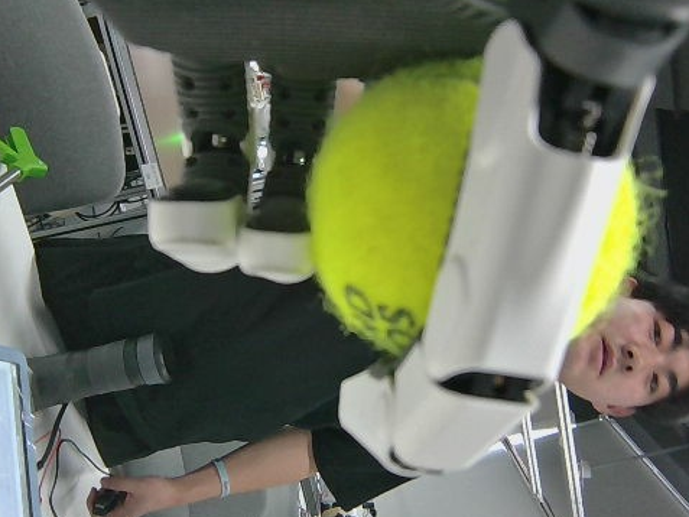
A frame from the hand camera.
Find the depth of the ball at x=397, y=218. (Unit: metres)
That's 0.100 m.
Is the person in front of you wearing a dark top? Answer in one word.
Yes
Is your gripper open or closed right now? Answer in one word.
Closed
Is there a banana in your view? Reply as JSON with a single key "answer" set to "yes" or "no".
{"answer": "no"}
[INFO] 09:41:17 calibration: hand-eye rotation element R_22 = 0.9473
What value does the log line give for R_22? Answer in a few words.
R_22 is 0.9473
